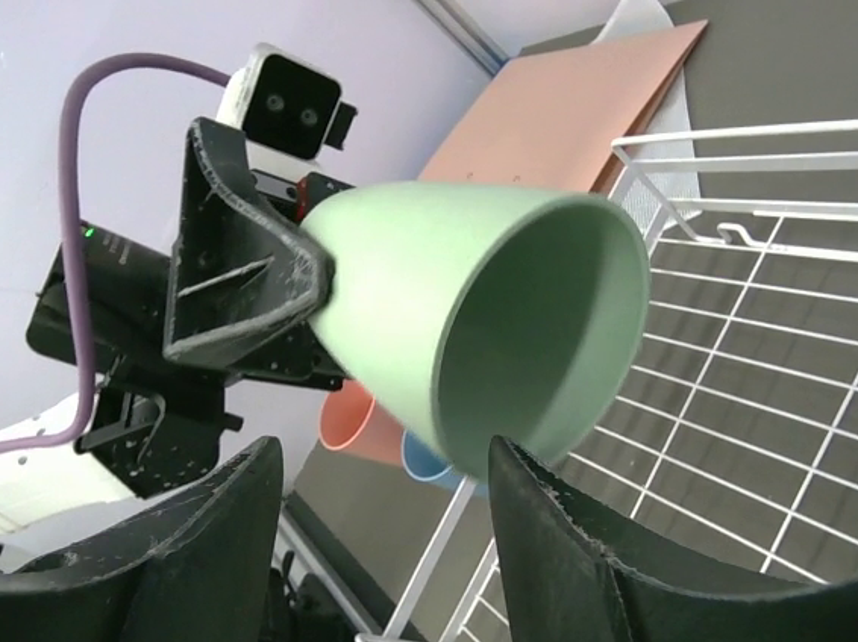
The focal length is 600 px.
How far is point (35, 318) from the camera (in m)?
0.283
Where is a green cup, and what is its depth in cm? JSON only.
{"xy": [485, 311], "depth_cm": 19.7}
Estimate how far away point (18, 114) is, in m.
0.632
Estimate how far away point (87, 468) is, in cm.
33.8
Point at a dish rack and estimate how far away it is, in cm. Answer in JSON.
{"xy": [739, 442], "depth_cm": 39.7}
